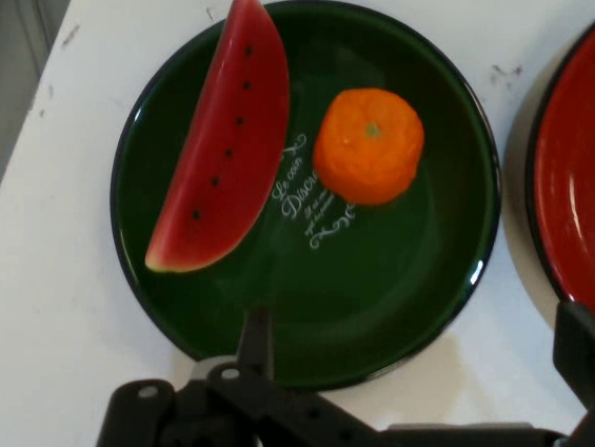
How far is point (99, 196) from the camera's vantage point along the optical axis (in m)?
0.413

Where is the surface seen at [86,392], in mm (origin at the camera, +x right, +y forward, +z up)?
(-129, 395, -104)

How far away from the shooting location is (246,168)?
14.07 inches

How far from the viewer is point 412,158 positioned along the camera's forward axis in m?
0.343

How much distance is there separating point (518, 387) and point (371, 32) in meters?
0.217

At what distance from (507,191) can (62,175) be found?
28.0cm

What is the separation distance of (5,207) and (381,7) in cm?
27.6

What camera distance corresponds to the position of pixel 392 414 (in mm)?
366

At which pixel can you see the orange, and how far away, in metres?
(368,147), 0.334 metres

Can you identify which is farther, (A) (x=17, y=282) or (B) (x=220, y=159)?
(A) (x=17, y=282)

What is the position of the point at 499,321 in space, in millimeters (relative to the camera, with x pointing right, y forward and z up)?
(114, 364, -55)

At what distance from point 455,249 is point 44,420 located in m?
0.268

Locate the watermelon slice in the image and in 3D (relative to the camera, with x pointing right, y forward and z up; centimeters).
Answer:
(225,138), at (-3.8, 33.7, 4.5)

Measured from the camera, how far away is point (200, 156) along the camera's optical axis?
32.6cm

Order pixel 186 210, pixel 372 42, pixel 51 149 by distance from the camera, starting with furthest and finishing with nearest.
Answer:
pixel 51 149 > pixel 372 42 > pixel 186 210

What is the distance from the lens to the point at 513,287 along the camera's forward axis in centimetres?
36.5

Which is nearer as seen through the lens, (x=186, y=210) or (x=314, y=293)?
(x=186, y=210)

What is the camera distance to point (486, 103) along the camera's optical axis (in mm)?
382

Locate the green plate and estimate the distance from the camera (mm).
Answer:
(397, 274), 370 mm

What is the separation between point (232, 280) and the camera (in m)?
0.387
